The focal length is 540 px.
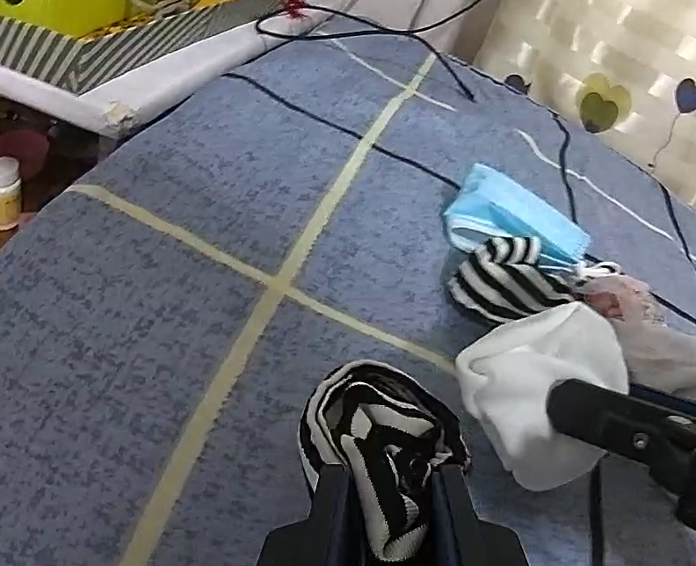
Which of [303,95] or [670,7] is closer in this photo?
[303,95]

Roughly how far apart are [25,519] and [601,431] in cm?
17.8

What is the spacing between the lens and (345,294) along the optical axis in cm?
24.2

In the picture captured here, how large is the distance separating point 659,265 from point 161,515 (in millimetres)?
429

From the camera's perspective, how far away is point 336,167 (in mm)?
313

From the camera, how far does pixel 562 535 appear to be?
0.613ft

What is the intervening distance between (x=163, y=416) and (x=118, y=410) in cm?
1.5

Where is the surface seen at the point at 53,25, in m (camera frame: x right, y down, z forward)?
(-0.203, -0.182, 0.301)

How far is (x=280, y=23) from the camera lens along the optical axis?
1.650 feet

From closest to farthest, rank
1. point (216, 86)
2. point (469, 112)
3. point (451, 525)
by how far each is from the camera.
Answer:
point (451, 525)
point (216, 86)
point (469, 112)

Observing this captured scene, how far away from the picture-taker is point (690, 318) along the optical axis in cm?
35.7

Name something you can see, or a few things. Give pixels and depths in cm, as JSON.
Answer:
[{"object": "blue checked tablecloth", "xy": [82, 371], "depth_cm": 16.7}, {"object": "striped sock roll", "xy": [385, 459], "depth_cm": 12.1}]

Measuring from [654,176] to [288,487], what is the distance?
650mm

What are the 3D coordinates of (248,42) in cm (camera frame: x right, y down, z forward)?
(-8.8, -21.0, 43.3)

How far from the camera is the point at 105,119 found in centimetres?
29.4

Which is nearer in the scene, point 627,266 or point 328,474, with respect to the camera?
point 328,474

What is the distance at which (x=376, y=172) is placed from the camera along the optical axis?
32.6cm

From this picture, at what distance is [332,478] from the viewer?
11.0cm
